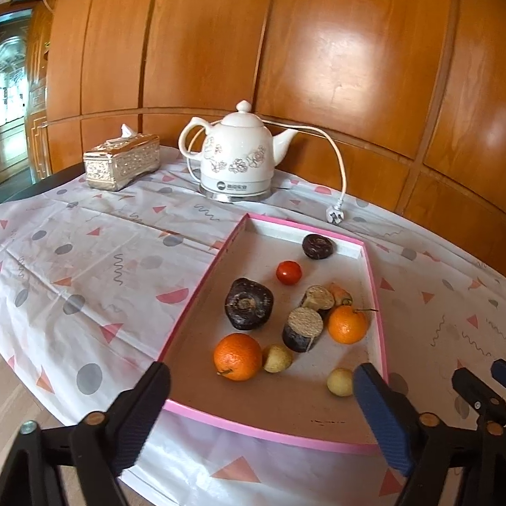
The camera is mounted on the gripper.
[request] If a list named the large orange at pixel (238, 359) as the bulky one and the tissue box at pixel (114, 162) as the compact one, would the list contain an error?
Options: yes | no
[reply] yes
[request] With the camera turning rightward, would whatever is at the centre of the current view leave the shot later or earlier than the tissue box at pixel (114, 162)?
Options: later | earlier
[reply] later
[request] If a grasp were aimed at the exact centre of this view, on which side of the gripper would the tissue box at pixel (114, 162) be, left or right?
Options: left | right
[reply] left
